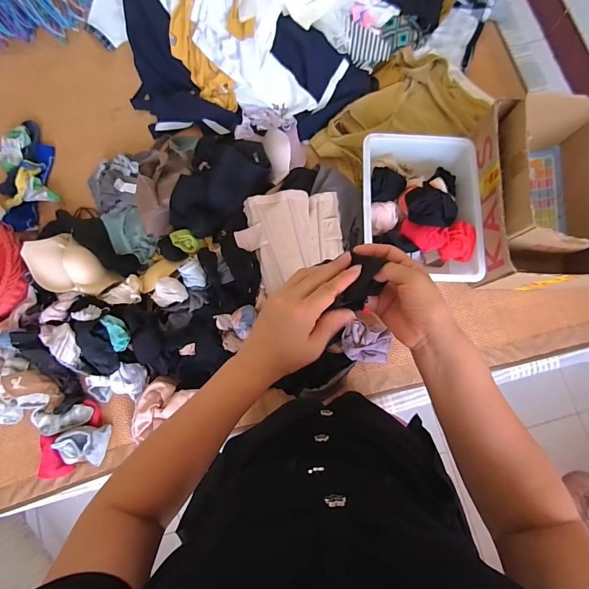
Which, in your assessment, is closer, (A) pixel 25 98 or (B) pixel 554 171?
(B) pixel 554 171

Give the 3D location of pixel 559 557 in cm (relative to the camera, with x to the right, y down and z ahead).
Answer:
(21.1, 21.0, 27.7)

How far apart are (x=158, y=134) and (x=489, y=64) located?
0.96 m

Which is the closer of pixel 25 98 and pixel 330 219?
pixel 330 219

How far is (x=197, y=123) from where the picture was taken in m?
0.98

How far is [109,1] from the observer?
1005mm

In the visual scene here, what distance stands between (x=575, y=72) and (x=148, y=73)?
161.2 cm

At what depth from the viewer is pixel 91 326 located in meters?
0.79

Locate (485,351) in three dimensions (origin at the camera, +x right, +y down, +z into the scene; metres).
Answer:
(0.467, 0.140, 0.849)

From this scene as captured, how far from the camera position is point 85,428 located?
0.82 m

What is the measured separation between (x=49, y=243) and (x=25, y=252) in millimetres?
53

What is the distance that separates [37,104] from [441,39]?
118.9 centimetres

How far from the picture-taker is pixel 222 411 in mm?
362

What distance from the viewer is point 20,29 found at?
3.346 feet

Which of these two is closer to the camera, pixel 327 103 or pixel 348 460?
pixel 348 460

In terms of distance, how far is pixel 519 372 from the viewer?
2.819ft

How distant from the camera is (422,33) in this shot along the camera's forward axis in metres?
0.98

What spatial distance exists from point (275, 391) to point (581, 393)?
3.736ft

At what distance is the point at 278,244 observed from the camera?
31.64 inches

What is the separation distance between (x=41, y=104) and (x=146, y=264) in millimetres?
614

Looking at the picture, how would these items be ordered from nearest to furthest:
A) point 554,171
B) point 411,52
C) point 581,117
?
point 581,117 < point 554,171 < point 411,52

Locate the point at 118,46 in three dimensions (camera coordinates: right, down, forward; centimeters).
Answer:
(-51.8, -72.9, 102.3)

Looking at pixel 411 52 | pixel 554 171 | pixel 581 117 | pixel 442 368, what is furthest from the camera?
pixel 411 52
